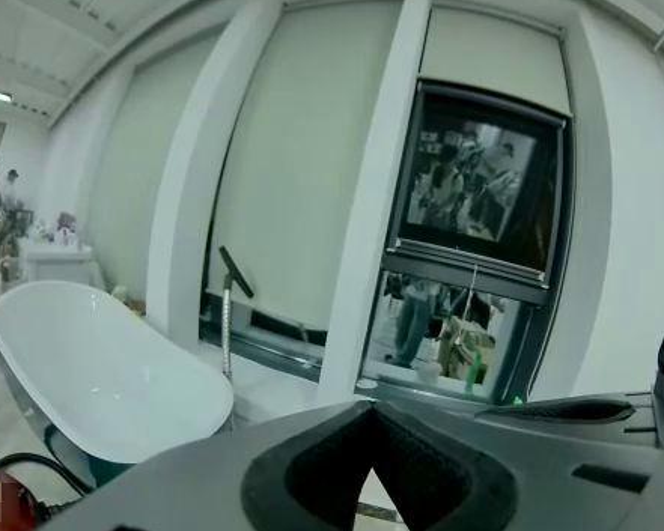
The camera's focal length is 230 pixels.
Say the depth of pixel x=473, y=330. 33.9 inches or so.
Roughly how far is pixel x=508, y=376 from pixel x=473, y=330 in the actual scene? 12.2 inches or so.
Tell me the distance between the camera and pixel x=508, y=376. Its depth is about 31.2 inches.
Pixel x=205, y=303 is how far from pixel x=517, y=250? Estimated: 65.1 inches.
Which one is less deep in the scene, pixel x=517, y=250 or pixel x=398, y=372? It looks like pixel x=517, y=250 is nearer.
